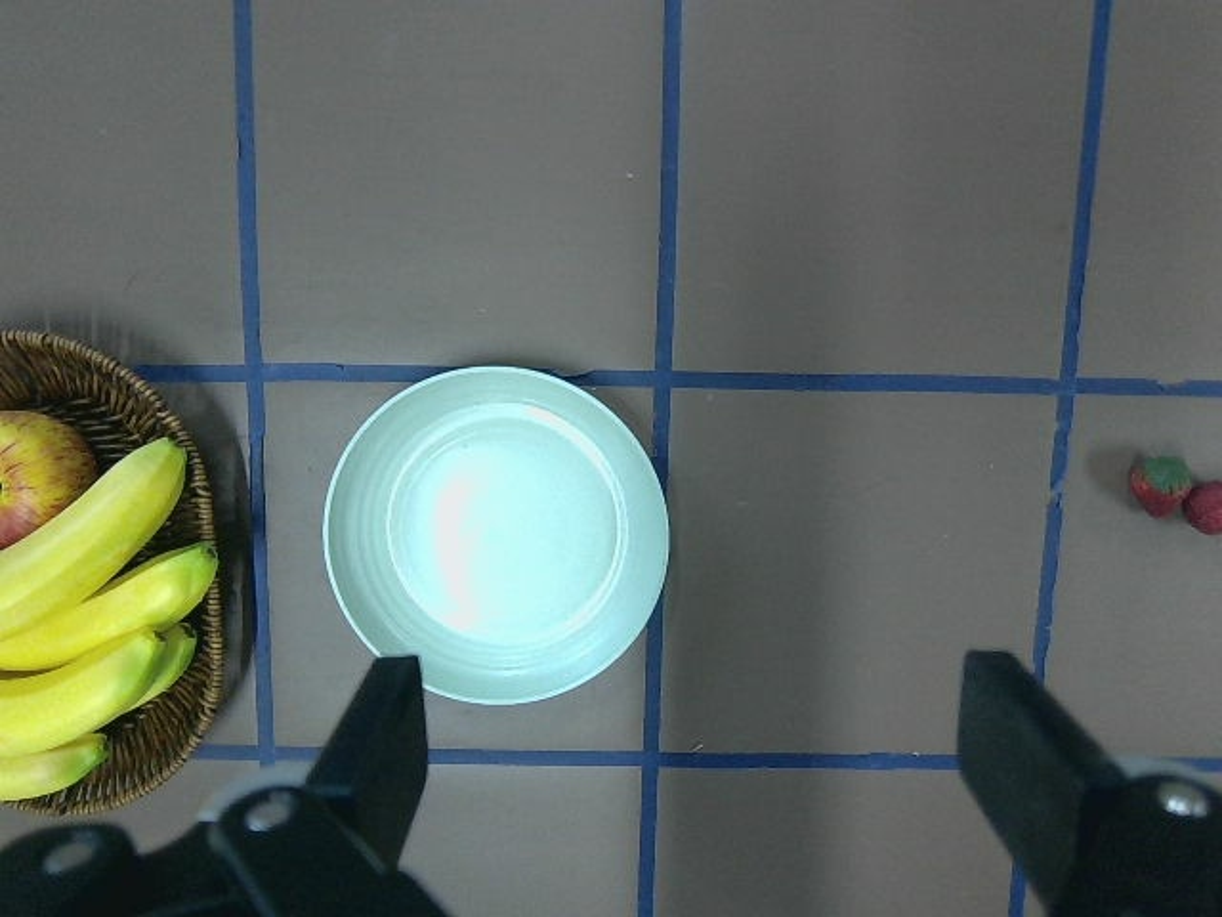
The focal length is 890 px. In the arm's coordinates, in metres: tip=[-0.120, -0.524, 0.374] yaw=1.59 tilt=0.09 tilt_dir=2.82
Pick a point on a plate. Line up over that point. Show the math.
Plate: pixel (499, 530)
Going straight down, the gripper lands at: (642, 453)
Offset right in the picture ~ -0.085 m
Offset up in the picture ~ -0.046 m
Picture right, in the arm's axes = (cos(yaw), sin(yaw)) = (cos(1.59), sin(1.59)) = (-0.019, 1.000)
Picture up, in the arm's axes = (-sin(yaw), cos(yaw)) = (-1.000, -0.019)
Move = offset right * picture right + offset up * picture up = -0.085 * (-0.019, 1.000) + (-0.046) * (-1.000, -0.019) = (0.048, -0.084) m
Goal = tip + move = (-0.120, -0.524) + (0.048, -0.084) = (-0.072, -0.608) m
Distance to move = sqrt(0.048**2 + (-0.084)**2) = 0.097 m
Already lined up (within 0.02 m)? 0.097 >= 0.02, so no
